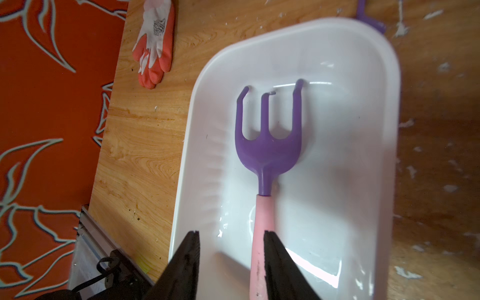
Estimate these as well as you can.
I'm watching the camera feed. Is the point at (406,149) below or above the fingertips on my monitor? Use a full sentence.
The point at (406,149) appears above the fingertips in the 2D image.
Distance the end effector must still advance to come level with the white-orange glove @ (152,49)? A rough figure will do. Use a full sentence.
For the fingertips to be even with the white-orange glove @ (152,49), the arm must advance 29 centimeters.
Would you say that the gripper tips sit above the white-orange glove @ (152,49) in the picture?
No.
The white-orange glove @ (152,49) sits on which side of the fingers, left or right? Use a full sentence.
To center on the white-orange glove @ (152,49), the arm must translate left.
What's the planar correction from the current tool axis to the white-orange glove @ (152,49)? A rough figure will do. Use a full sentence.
In the gripper's frame, pointing the fingers straight at the white-orange glove @ (152,49) calls for a shift of 16 centimeters left and 10 centimeters up.
